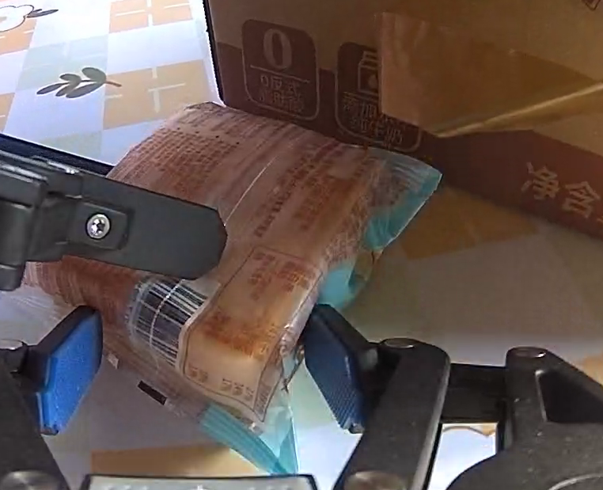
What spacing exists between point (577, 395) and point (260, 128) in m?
0.114

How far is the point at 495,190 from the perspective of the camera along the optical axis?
21.5 cm

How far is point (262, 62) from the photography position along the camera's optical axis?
23.7 cm

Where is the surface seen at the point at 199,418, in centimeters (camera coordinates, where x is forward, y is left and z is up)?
(13.2, 2.3, -4.1)

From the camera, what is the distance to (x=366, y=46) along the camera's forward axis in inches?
8.02

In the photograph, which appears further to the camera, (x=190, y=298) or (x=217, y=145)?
(x=217, y=145)

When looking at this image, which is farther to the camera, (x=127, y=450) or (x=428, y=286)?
(x=428, y=286)

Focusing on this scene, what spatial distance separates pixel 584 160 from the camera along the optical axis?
7.29 inches

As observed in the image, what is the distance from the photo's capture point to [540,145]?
19.2cm

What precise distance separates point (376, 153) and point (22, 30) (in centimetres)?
31.3

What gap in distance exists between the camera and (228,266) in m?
0.132

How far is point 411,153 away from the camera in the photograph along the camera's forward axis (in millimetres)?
223

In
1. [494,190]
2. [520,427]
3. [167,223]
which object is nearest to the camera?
[520,427]

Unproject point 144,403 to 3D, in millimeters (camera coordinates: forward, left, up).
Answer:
(170, 46, -49)

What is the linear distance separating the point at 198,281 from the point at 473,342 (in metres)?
0.097

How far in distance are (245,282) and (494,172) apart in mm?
122

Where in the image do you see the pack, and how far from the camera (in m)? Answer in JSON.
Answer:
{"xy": [244, 235], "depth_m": 0.137}

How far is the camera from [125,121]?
27.4 centimetres
